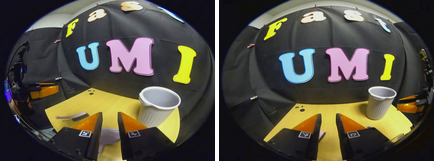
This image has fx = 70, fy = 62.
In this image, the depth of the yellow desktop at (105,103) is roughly 671 mm.
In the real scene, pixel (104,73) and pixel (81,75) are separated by 399 mm, point to point.
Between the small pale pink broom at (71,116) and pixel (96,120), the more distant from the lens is the small pale pink broom at (71,116).
